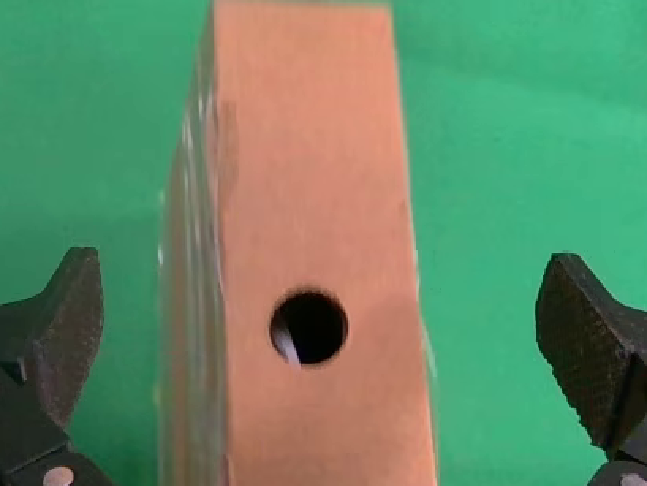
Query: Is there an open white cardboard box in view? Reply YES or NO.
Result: NO.
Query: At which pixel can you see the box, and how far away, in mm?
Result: <302, 160>, 180 millimetres
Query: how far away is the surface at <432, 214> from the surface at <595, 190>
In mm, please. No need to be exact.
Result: 124 millimetres or so.
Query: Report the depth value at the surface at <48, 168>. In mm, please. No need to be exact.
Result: I'd say 404 millimetres.
